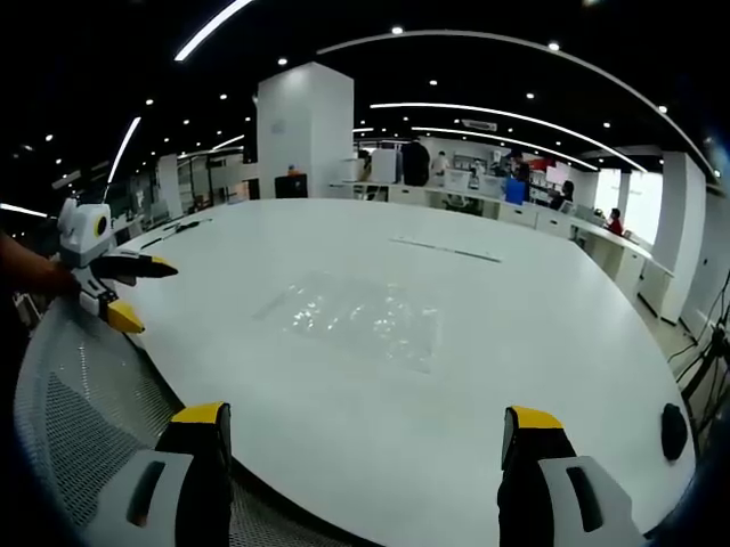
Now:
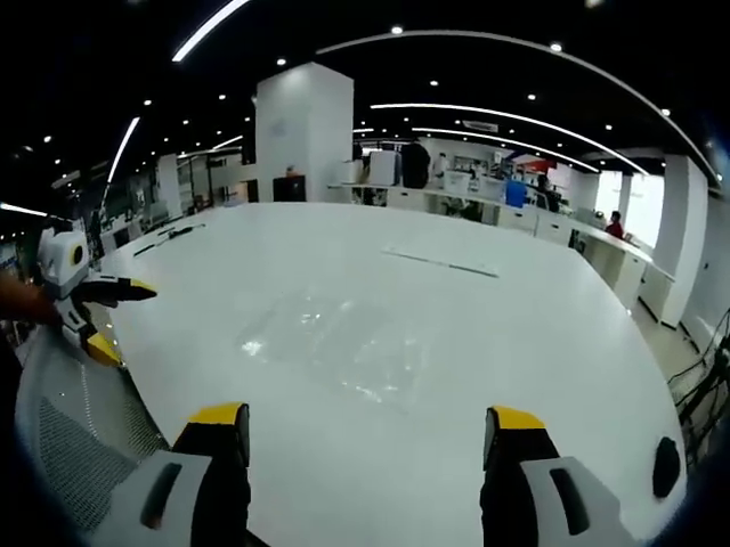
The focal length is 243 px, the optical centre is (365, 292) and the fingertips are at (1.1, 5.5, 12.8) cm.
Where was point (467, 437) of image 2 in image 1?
[483, 408]
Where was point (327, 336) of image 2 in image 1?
[343, 312]
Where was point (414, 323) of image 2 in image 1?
[426, 299]
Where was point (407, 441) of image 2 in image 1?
[428, 403]
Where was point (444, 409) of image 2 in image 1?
[460, 375]
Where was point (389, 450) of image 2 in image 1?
[411, 412]
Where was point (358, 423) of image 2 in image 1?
[379, 387]
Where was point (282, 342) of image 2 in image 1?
[297, 319]
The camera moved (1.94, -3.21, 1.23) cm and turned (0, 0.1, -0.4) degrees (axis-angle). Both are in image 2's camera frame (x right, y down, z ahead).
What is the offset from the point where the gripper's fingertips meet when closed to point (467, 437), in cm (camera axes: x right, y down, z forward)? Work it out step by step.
Match in image 1: (483, 408)
Lens distortion: too large to triangulate
Estimated depth: about 18.5 cm
Right of the camera: about 9.6 cm
Down from the camera: about 13.7 cm
Offset = (right, down, depth) - fingertips = (9.6, 13.7, 18.5) - (1.1, 5.5, 12.8) = (8.5, 8.2, 5.7) cm
Is that point where the fingertips would close? no
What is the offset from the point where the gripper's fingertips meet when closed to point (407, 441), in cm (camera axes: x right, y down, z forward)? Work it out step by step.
Match in image 1: (428, 403)
Lens distortion: too large to triangulate
Estimated depth: about 18.7 cm
Right of the camera: about 3.8 cm
Down from the camera: about 13.5 cm
Offset = (right, down, depth) - fingertips = (3.8, 13.5, 18.7) - (1.1, 5.5, 12.8) = (2.7, 8.0, 5.9) cm
Is that point where the fingertips would close? no
